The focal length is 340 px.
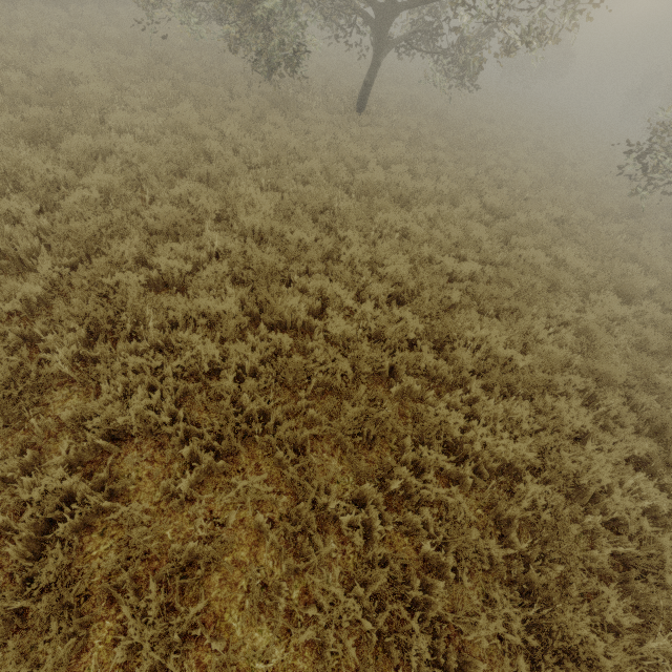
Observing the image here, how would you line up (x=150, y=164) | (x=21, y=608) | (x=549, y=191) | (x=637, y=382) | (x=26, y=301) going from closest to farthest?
(x=21, y=608) → (x=26, y=301) → (x=637, y=382) → (x=150, y=164) → (x=549, y=191)

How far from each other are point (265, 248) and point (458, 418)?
4.41 meters

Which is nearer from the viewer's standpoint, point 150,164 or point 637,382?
point 637,382

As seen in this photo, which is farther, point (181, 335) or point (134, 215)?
point (134, 215)

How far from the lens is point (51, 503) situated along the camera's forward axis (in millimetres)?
2859

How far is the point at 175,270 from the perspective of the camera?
16.4 feet

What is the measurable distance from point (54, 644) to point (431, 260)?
7.66 meters

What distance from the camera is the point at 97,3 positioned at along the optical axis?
1605 centimetres

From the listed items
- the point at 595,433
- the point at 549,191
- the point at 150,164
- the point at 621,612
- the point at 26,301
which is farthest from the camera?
the point at 549,191

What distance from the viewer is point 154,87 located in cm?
1007

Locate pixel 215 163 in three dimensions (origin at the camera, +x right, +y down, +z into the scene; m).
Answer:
(-2.85, -4.10, 7.97)

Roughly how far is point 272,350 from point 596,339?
625 centimetres

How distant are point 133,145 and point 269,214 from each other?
338cm

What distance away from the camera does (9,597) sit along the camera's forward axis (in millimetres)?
2439

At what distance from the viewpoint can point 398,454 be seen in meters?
4.35

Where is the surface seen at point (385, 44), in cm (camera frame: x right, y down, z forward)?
(184, -1074, 1239)

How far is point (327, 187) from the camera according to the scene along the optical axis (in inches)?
322

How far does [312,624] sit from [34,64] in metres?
15.2

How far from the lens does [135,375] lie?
158 inches

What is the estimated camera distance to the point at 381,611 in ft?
10.1

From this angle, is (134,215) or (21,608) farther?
(134,215)

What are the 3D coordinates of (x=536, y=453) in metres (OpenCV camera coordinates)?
(2.61, 1.53, 4.38)
